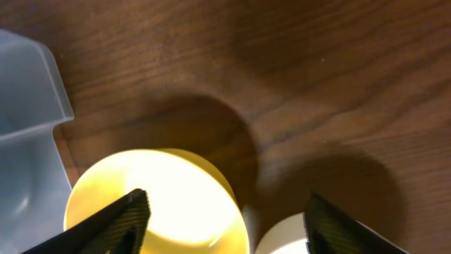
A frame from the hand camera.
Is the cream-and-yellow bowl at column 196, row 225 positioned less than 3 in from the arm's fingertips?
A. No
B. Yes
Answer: A
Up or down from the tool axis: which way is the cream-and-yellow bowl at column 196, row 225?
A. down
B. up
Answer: A
